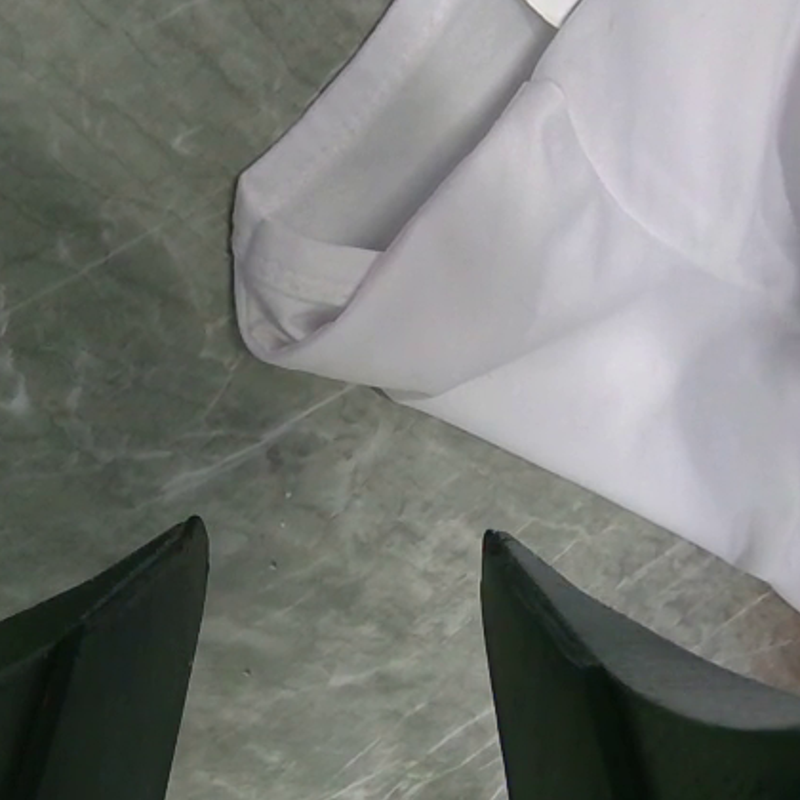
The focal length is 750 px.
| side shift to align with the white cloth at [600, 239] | right 71 millimetres |
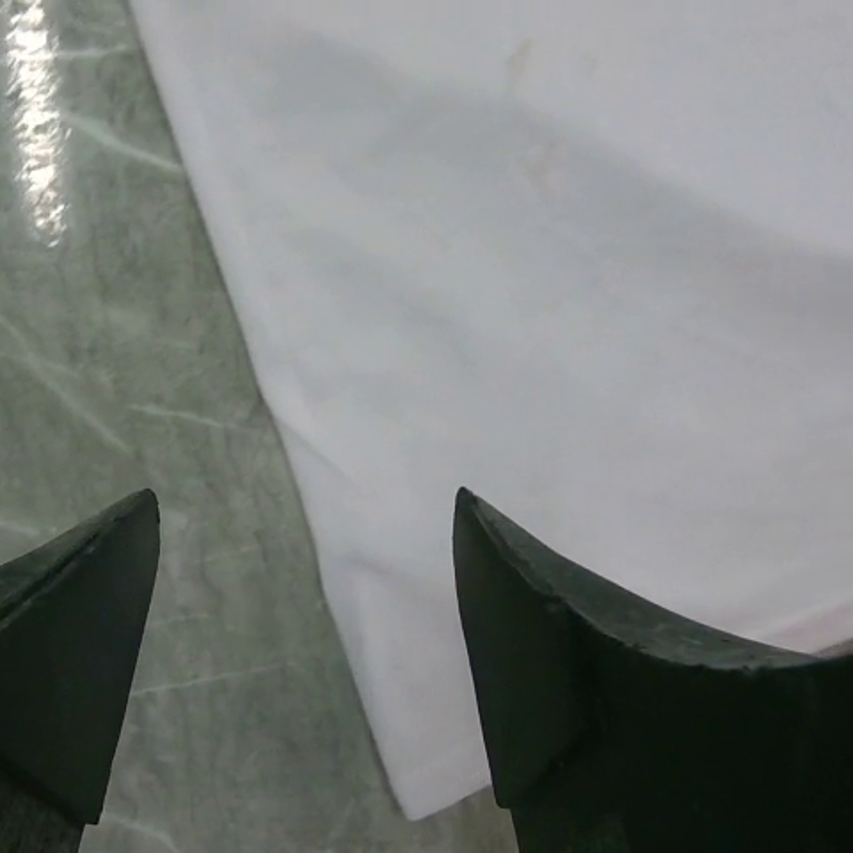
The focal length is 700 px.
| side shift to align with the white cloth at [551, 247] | right 81 millimetres |
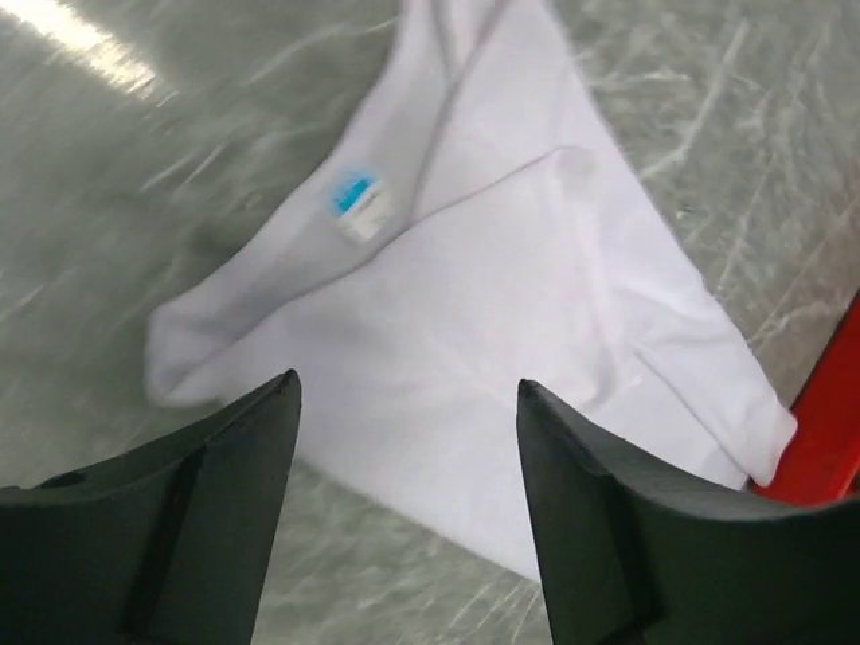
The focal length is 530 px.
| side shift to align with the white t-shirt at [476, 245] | right 29 millimetres |
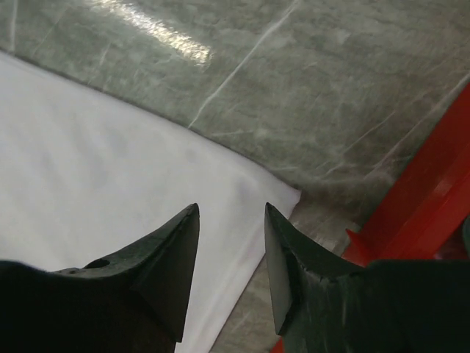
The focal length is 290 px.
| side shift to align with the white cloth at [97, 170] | left 105 millimetres |
